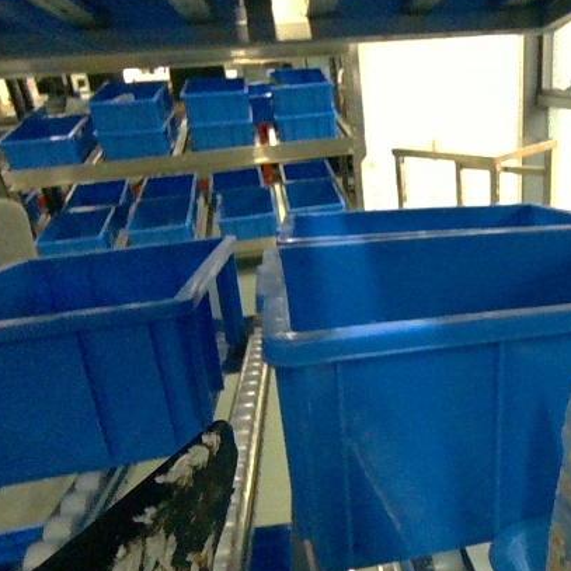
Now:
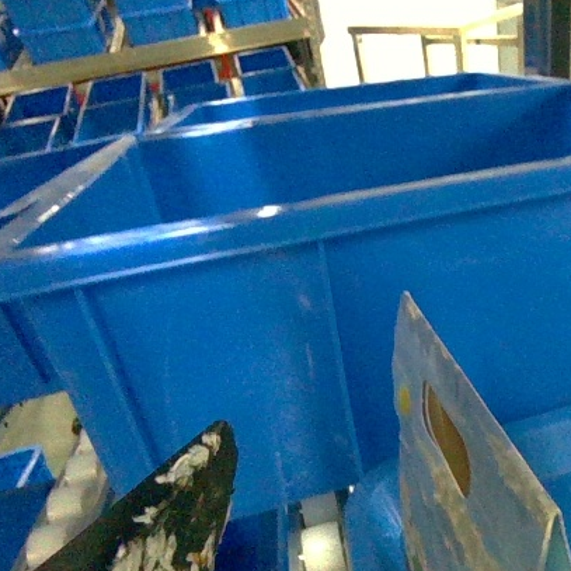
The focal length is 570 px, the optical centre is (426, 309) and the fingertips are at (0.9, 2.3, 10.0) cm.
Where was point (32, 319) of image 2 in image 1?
[298, 384]
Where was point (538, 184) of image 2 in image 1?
out of view
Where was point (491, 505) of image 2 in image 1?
out of view
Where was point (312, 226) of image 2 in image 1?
[500, 331]
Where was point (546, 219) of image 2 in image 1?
out of view
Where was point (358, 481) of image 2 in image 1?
[495, 537]
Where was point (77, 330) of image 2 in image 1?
[327, 394]
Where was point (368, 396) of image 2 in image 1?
[511, 467]
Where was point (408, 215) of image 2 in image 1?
[563, 328]
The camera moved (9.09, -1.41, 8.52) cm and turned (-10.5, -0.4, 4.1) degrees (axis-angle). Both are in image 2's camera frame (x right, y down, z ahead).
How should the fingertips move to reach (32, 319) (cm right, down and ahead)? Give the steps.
Match in image 1: (298, 384)
Lens distortion: small
Corrected for the turn = (298, 384) rotated by (10.5, 0.4, -4.1) degrees = (305, 288)
Parallax in x = 305 − 32 = 273 px
Pixels from centre = 305 − 426 = -121 px
Depth = (focal length × move right − pixels from centre × move ahead) / parallax = (570 × 9.09 − (-121) × 8.52) / 273 = (5181.3 − (-1030.92)) / 273 = 6212.22 / 273 = 22.8 cm
Right of the camera ≈ -16.0 cm
Down from the camera ≈ 0.4 cm
Offset = (right, down, depth) − fingertips = (-16.0, 0.4, 22.8) − (0.9, 2.3, 10.0) = (-16.9, -1.9, 12.8) cm
Between the fingers? no
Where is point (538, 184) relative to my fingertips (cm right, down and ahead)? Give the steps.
Match in image 1: out of view, so can't triangulate
Depth by eye ≈ 26.4 cm
Right of the camera = (x − centre x) × depth / focal length = (538 − 426) × 26.4 / 570 = 5.2 cm
Down from the camera = (y − centre y) × depth / focal length = (184 − 309) × 26.4 / 570 = -5.8 cm
Offset = (right, down, depth) − fingertips = (5.2, -5.8, 26.4) − (0.9, 2.3, 10.0) = (4.3, -8.1, 16.4) cm
Between the fingers? no
